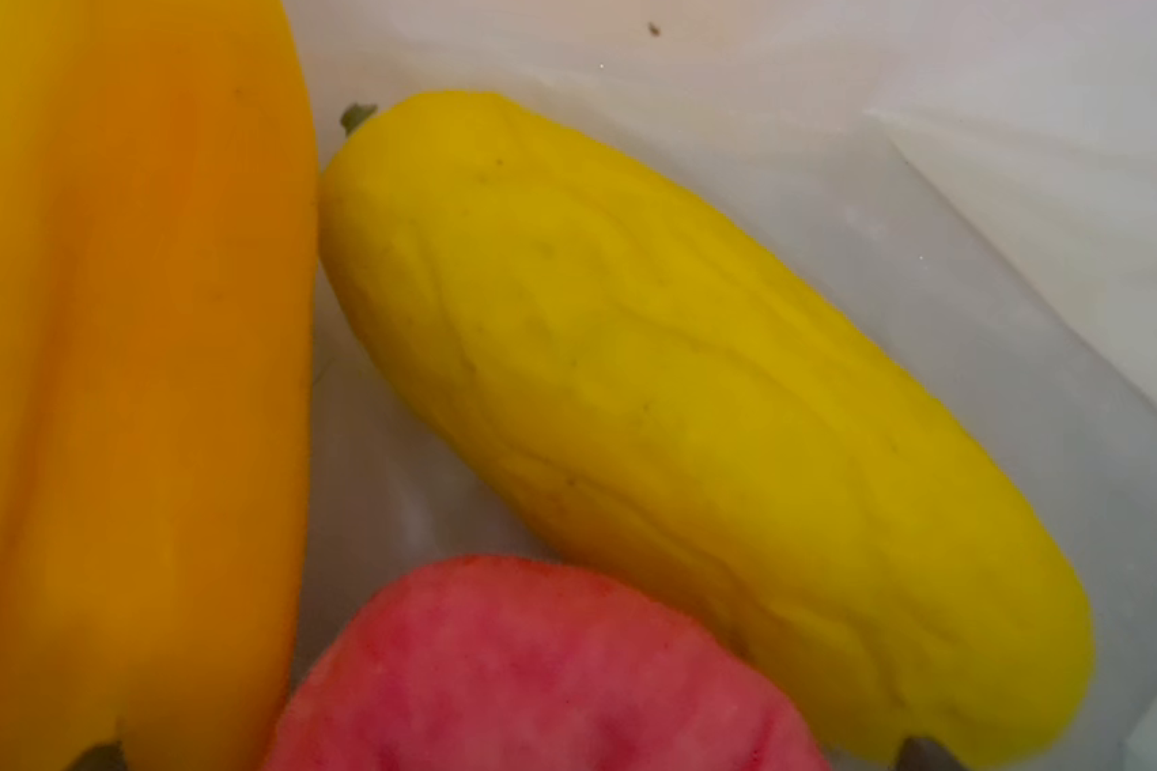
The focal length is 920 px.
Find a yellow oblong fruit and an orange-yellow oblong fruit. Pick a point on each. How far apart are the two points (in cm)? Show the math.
Yellow oblong fruit: at (691, 424), depth ≈ 11.4 cm
Orange-yellow oblong fruit: at (65, 384), depth ≈ 9.8 cm
Difference across the image ≈ 7.1 cm
Depth difference = 11.4 - 9.8 = 1.6 cm
Total distance = √(difference across the image² + depth difference²) = √(7.1² + 1.6²) = 7.3 cm
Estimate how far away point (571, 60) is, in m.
0.180
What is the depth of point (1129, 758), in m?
0.144
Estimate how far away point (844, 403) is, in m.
0.118
